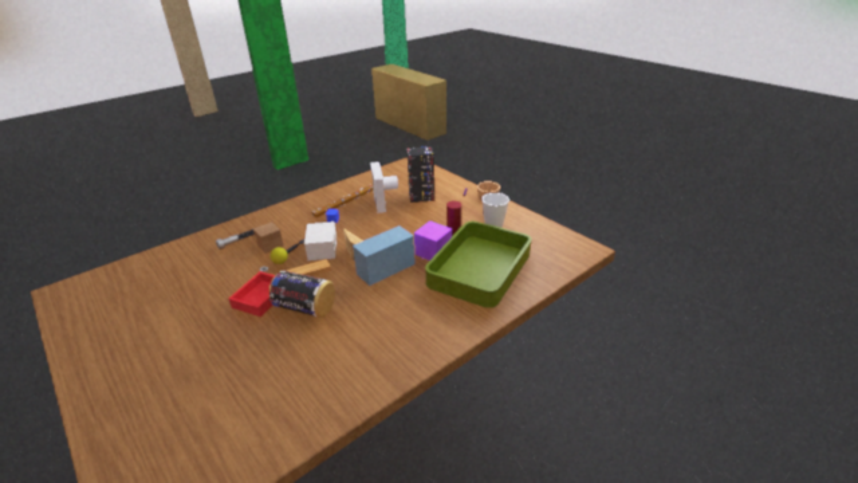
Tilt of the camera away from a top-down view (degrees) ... 56
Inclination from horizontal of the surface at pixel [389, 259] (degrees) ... 90
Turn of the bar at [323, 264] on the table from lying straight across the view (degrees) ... 26
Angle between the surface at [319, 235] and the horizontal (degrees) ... 1
